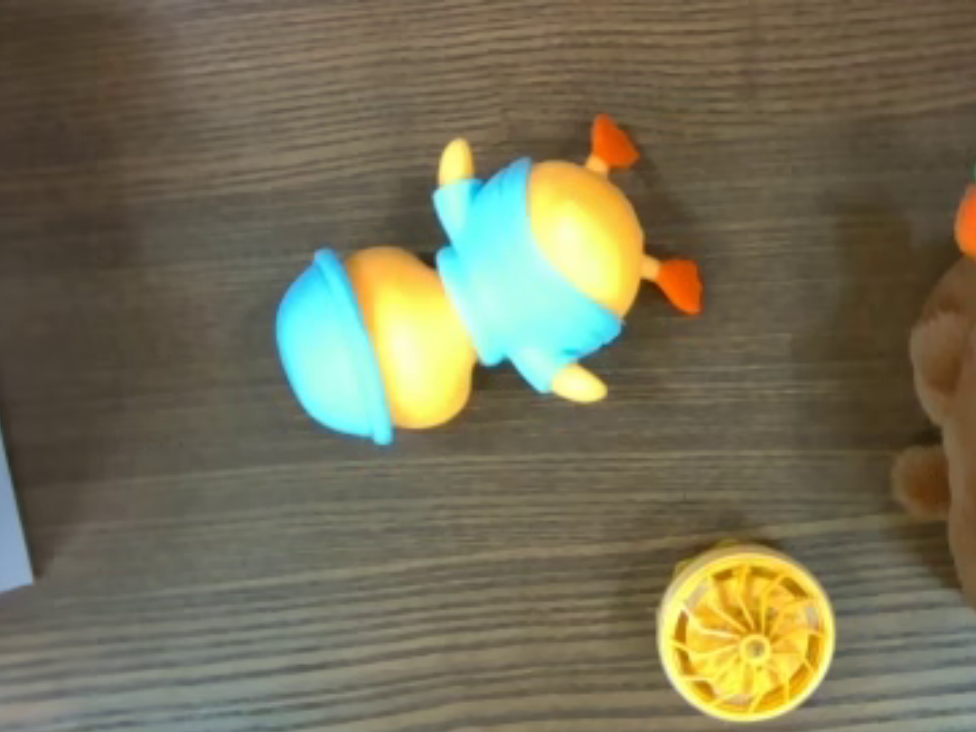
- From the camera's view, which of right or left makes the statement 'the yellow disc lies to the ___ of the blue-and-orange duck toy' true?
= right
- Filling the blank in 'the yellow disc is to the ___ of the blue-and-orange duck toy', which word makes it true, left or right?
= right
- In image coordinates where y increases downward, which object has the bigger y value: the blue-and-orange duck toy or the yellow disc?
= the yellow disc
